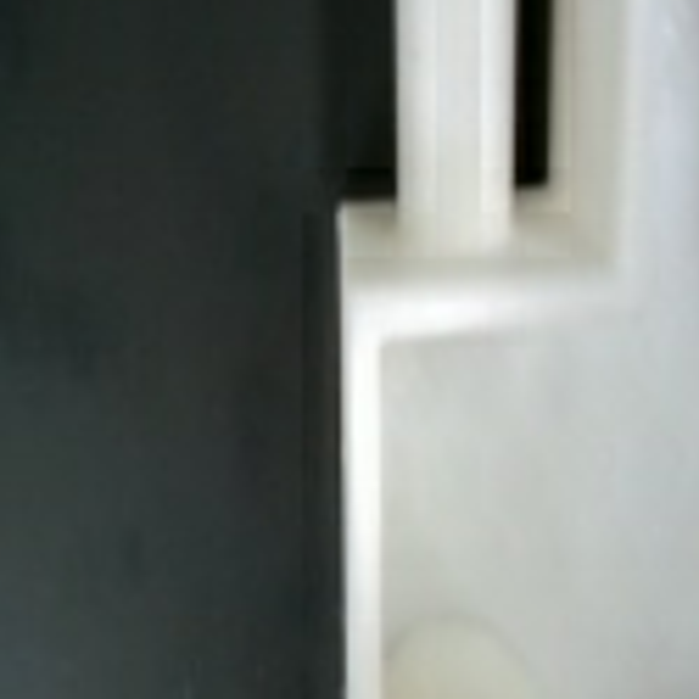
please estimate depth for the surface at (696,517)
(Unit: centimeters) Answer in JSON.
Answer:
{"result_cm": 14.4}
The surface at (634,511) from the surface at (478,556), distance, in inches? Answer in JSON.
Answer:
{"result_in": 1.0}
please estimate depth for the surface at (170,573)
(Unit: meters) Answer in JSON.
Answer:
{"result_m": 0.143}
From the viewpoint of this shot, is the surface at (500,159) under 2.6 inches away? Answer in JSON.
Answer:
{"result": false}
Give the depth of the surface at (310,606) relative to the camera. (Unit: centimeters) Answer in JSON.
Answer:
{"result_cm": 14.5}
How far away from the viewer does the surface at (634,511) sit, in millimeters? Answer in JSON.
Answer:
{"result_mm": 143}
